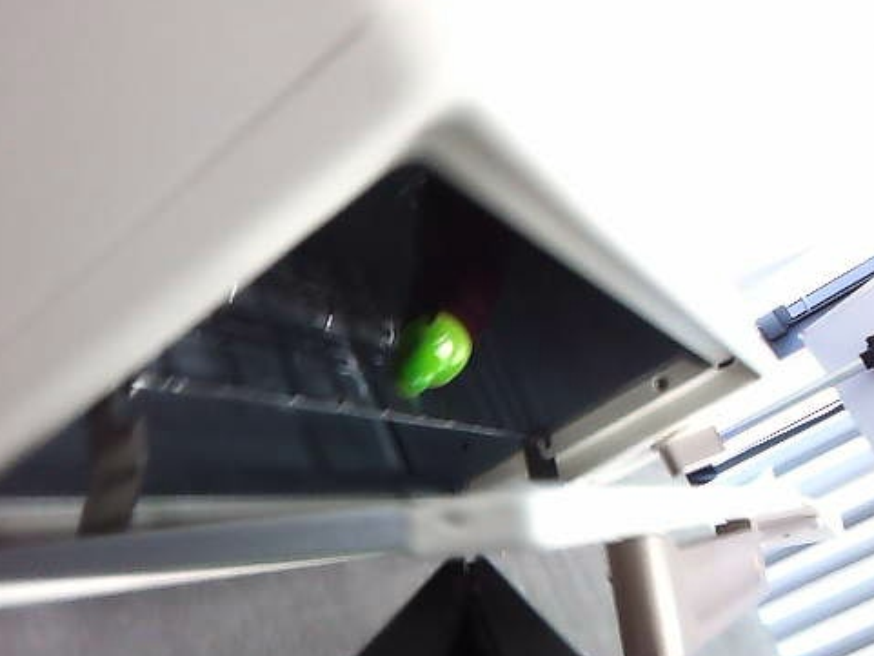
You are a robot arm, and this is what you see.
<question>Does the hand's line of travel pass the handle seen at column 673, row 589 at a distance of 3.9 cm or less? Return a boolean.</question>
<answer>False</answer>
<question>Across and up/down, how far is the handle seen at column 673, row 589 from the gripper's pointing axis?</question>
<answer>Right by 4.4 cm and down by 2.7 cm</answer>
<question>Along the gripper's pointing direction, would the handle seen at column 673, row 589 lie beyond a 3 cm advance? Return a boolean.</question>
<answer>True</answer>
